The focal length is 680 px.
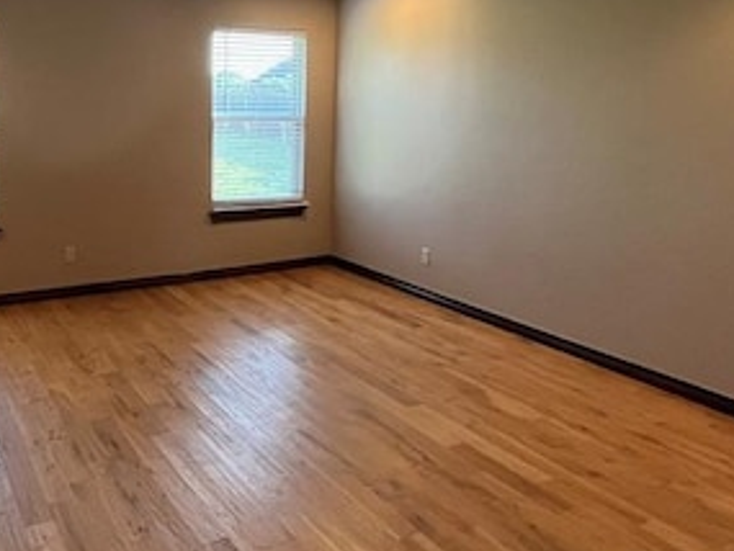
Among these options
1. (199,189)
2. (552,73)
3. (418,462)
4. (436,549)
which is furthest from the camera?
(199,189)

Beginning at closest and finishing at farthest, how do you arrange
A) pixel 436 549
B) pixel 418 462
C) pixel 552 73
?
1. pixel 436 549
2. pixel 418 462
3. pixel 552 73

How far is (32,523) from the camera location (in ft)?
7.55

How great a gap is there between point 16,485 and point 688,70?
357cm

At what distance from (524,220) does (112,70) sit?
9.52 ft

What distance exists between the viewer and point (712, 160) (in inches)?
145

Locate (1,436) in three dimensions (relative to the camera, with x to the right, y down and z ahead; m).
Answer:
(-1.56, 0.69, 2.79)

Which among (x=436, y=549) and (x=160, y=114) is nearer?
(x=436, y=549)

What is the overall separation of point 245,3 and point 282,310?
235cm

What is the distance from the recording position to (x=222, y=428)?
3097 mm

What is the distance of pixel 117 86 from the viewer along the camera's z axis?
14.7ft

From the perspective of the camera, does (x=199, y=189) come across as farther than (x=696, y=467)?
Yes

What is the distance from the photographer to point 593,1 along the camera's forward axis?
393 cm

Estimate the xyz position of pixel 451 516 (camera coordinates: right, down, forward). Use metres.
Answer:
(0.25, 0.81, 2.69)

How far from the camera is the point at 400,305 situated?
5.10 metres

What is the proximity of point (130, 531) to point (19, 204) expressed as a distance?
110 inches

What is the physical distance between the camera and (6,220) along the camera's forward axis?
4.23m

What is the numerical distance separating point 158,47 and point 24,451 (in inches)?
119

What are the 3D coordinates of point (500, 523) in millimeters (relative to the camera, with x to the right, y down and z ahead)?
(410, 820, 2687)

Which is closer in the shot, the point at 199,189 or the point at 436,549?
the point at 436,549

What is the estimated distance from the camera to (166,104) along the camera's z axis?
4743 millimetres

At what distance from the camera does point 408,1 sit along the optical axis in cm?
495

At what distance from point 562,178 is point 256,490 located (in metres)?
2.59
